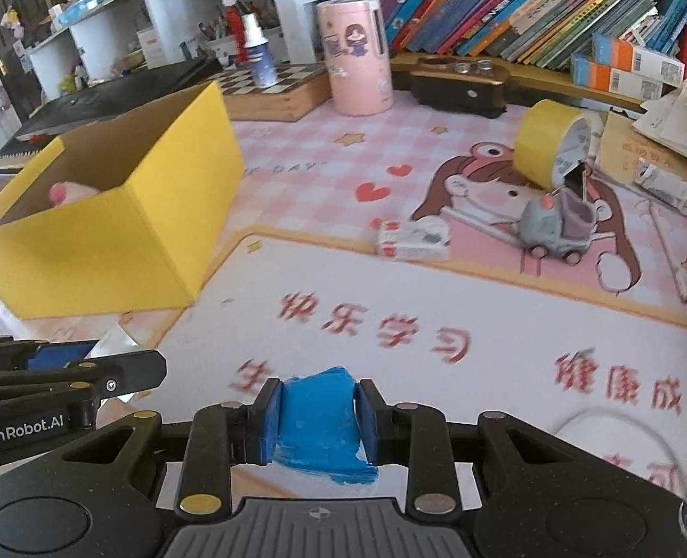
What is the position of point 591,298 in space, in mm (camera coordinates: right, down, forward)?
(185, 13, 255)

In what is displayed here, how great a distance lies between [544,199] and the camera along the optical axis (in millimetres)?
275

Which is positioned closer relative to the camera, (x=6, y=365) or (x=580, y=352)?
(x=6, y=365)

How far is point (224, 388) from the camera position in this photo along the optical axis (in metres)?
0.248

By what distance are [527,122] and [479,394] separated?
0.798ft

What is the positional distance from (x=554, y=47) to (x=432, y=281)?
49.2 centimetres

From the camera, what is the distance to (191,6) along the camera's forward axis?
31.09 inches

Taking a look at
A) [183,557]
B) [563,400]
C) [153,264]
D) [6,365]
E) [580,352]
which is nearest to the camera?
[183,557]

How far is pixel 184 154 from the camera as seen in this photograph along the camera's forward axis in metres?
0.300

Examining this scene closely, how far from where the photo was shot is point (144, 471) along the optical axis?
6.5cm

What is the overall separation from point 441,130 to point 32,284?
1.573 feet

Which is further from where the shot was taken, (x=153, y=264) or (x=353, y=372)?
(x=153, y=264)

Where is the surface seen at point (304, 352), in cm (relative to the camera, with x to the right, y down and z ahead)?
(-2.6, 4.9, 26.1)

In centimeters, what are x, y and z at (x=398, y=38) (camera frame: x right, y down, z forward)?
(10.0, -41.3, 59.3)

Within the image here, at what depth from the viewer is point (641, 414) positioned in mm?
187

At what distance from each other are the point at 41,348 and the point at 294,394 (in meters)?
0.131

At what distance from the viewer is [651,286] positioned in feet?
0.825

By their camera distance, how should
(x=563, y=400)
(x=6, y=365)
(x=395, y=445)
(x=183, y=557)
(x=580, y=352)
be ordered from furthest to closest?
(x=580, y=352)
(x=563, y=400)
(x=6, y=365)
(x=395, y=445)
(x=183, y=557)

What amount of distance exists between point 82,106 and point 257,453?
110.9 centimetres

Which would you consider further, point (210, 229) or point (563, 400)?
point (210, 229)

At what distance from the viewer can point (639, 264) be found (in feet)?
0.882

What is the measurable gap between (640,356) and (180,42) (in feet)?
3.480

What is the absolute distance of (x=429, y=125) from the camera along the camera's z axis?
0.471 m
